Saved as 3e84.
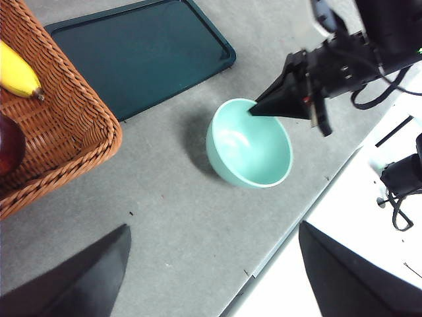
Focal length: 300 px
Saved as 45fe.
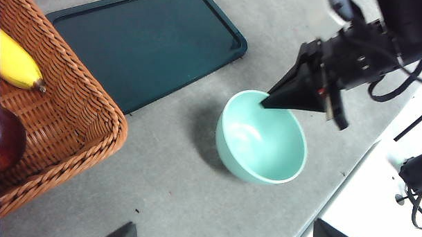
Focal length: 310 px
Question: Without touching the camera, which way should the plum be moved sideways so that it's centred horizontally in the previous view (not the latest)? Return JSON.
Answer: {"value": "right"}

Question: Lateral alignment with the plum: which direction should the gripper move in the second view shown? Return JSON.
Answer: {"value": "left"}

